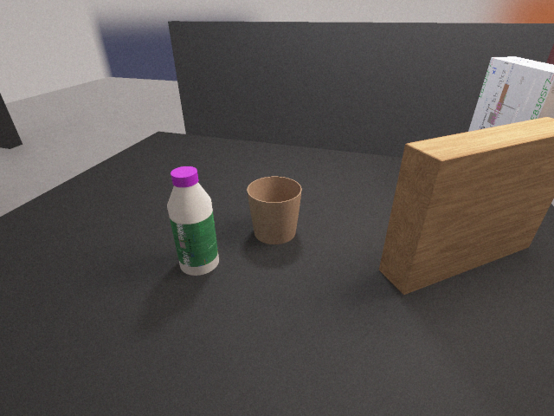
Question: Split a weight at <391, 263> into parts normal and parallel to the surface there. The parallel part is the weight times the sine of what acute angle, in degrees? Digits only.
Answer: 90

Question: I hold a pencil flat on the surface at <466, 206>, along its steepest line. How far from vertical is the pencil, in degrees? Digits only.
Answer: 0

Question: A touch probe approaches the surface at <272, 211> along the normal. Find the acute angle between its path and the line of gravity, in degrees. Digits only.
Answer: 86

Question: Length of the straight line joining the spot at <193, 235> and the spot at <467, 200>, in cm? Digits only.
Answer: 31.3

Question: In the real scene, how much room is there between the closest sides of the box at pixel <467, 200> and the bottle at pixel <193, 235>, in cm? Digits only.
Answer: 21.8

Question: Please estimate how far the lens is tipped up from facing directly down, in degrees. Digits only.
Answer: 58

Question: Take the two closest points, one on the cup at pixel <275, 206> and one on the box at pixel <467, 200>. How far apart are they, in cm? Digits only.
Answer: 12.6

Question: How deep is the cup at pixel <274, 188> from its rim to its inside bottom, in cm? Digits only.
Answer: 7.0

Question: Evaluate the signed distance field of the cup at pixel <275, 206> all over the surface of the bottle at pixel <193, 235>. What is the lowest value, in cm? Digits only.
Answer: 6.0

